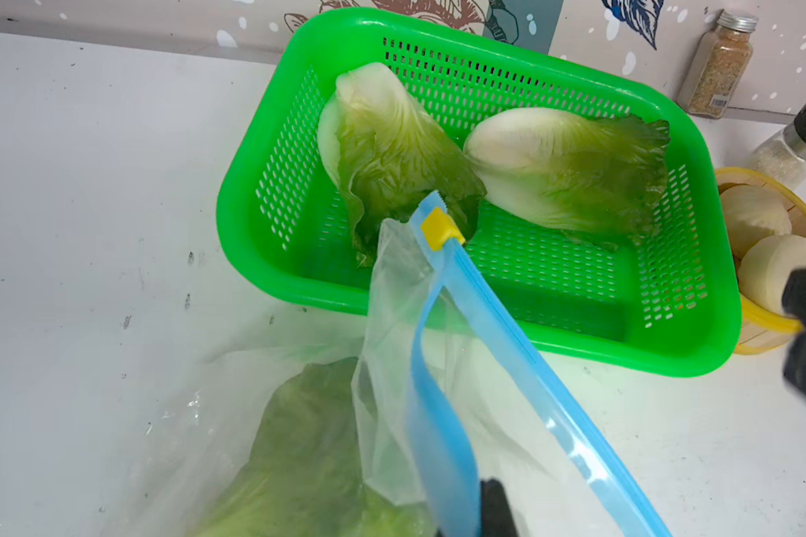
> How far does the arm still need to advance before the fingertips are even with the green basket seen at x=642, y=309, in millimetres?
294
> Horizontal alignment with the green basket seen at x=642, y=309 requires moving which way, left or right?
right
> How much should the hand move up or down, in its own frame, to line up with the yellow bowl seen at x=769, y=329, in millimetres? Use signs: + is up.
-156
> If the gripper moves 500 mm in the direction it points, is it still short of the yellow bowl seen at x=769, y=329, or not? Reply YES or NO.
NO
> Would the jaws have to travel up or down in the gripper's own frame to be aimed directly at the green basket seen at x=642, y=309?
down
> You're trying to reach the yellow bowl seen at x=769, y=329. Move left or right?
right
